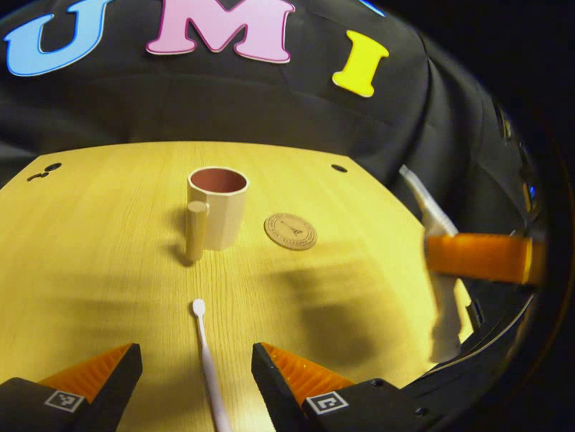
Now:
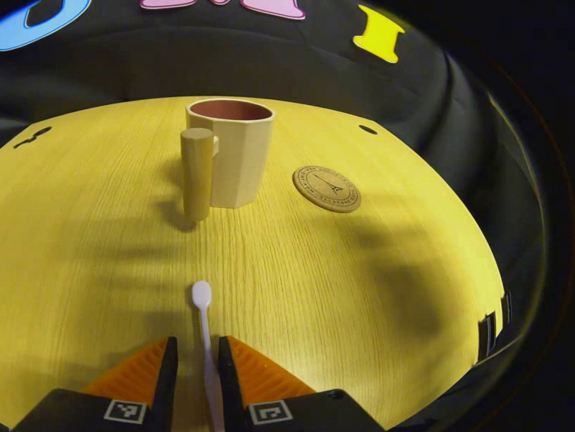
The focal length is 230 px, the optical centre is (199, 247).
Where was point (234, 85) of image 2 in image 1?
[222, 132]
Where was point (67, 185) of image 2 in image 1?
[89, 225]
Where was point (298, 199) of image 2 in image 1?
[266, 242]
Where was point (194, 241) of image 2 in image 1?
[192, 273]
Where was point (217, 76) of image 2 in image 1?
[209, 124]
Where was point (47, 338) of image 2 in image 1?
[85, 342]
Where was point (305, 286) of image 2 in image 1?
[268, 304]
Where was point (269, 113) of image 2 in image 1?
[245, 182]
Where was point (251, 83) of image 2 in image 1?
[238, 128]
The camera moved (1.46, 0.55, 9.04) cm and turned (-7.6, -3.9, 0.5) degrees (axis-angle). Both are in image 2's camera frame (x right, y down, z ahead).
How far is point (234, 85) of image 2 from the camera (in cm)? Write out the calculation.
In image 1: (222, 132)
Lens distortion: too large to triangulate
Estimated depth ≈ 43.0 cm
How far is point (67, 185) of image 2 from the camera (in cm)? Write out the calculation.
In image 1: (89, 225)
Lens distortion: too large to triangulate
Estimated depth ≈ 25.4 cm
